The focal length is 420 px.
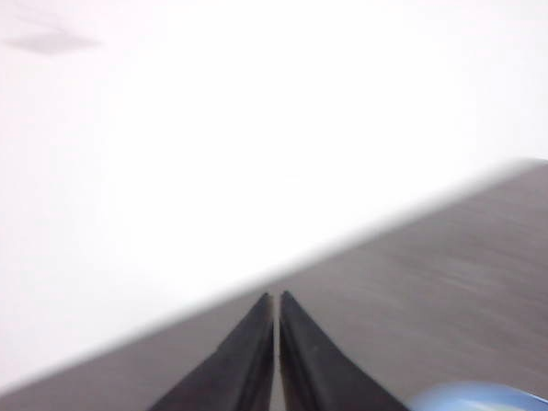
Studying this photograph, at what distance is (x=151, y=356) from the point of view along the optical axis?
2.290 ft

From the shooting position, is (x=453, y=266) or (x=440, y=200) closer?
(x=453, y=266)

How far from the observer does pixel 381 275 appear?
2.578 feet

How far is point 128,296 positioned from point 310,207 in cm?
37.3

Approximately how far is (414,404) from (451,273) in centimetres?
30.7

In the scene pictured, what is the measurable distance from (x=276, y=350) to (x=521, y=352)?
545mm

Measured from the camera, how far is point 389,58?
825 mm

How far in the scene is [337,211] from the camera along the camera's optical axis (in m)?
0.863

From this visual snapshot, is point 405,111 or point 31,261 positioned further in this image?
point 405,111

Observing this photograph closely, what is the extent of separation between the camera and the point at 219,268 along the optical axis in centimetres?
77.8

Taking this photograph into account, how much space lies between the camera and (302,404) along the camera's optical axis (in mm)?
80

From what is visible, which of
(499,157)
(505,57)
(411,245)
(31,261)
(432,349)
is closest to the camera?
(432,349)

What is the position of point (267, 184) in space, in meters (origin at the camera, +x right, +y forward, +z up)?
(-0.013, 0.780, 0.040)

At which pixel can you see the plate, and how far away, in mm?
(478,401), 481 mm

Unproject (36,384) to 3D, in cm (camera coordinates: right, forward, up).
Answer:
(-38.7, 68.6, -29.3)

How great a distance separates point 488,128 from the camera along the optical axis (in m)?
0.976

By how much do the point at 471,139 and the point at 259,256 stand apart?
0.568 m

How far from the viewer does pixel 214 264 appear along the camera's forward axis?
0.771m
